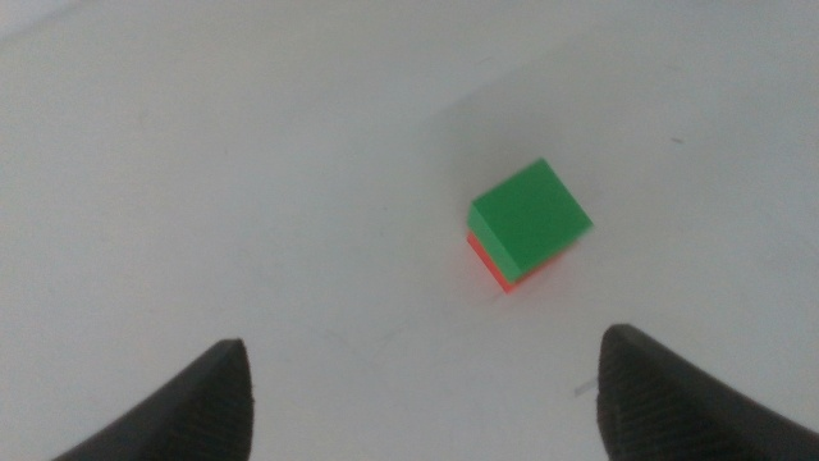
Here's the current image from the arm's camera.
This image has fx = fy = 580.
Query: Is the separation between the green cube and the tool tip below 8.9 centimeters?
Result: No
